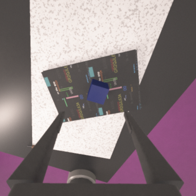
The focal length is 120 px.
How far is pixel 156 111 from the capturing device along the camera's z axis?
288 millimetres

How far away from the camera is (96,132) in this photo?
12.38 inches

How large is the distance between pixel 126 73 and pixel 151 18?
3.75 inches

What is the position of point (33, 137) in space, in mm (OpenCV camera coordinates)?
(-170, 106, 322)

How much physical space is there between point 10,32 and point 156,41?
0.258 m

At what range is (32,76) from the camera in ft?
0.813

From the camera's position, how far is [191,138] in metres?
1.208

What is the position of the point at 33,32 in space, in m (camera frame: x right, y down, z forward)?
(-0.113, -0.115, 0.213)

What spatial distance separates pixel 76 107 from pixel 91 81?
70mm

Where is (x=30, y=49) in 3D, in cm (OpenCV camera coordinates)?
(-12.6, -8.9, 22.6)

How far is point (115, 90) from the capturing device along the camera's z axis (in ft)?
0.831

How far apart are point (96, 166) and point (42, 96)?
10.30 inches

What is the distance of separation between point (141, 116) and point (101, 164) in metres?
0.196

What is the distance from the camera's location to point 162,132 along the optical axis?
1174mm

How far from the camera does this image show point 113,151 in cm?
34.6

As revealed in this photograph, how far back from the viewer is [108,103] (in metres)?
0.266

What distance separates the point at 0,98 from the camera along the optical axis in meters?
0.271

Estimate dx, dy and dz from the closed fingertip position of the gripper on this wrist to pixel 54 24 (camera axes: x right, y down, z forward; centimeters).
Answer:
(-6.9, -14.7, 2.5)

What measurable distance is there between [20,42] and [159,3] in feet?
0.797

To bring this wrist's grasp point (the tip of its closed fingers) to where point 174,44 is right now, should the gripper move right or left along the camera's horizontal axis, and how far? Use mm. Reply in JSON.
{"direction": "right", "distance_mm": 141}
